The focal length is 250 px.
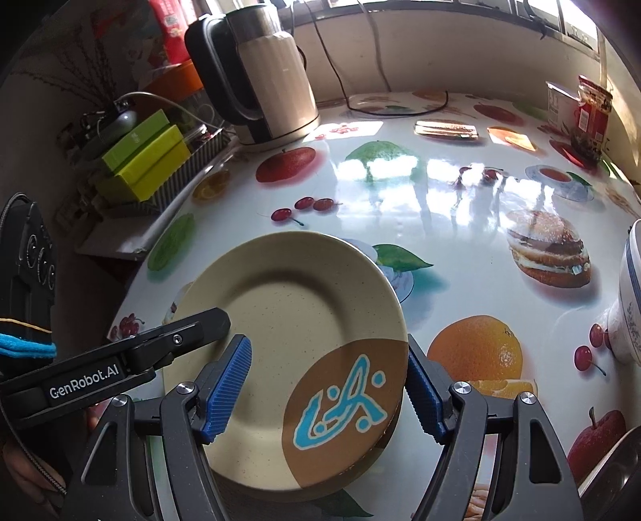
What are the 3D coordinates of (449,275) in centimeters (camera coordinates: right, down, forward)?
(8.8, 0.2, 15.2)

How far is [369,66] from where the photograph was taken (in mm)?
394

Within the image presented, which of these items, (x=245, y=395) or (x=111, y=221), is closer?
(x=245, y=395)

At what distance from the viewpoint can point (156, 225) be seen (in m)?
0.329

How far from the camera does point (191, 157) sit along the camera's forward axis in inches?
14.37

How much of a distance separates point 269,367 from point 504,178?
271mm

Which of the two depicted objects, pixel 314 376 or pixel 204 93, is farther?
pixel 204 93

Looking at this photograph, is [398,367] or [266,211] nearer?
[398,367]

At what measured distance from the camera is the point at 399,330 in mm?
99

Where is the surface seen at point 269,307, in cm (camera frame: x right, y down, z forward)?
(-3.0, 2.1, 14.1)

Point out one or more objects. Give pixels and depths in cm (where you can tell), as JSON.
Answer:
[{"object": "glossy table", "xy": [461, 281], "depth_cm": 14.7}, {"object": "metal bowl", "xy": [613, 477]}]

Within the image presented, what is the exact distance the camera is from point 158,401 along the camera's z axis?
66 millimetres

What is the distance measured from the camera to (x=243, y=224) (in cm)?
24.3

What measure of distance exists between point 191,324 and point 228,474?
0.274ft

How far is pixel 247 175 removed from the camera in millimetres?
306

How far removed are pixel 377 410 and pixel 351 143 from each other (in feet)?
0.988

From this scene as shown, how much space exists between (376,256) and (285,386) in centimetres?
11.0

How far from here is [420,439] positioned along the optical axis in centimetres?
10.2
